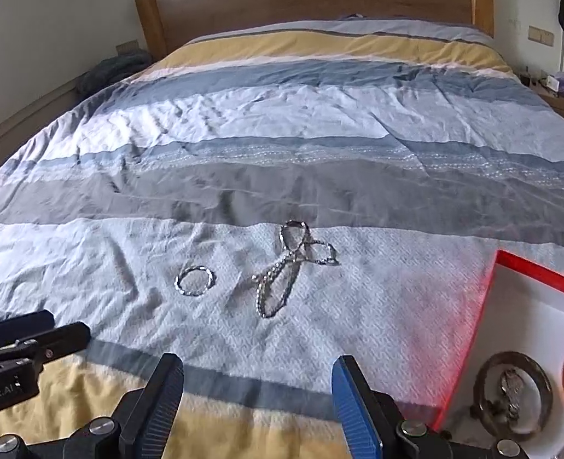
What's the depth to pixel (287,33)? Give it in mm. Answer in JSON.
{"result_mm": 1223}
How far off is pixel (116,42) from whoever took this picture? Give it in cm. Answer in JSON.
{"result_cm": 172.2}
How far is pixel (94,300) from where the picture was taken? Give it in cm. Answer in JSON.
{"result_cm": 31.6}
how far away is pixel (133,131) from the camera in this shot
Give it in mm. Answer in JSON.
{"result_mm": 735}
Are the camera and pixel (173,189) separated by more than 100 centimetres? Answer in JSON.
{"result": false}
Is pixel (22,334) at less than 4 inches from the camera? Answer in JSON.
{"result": false}
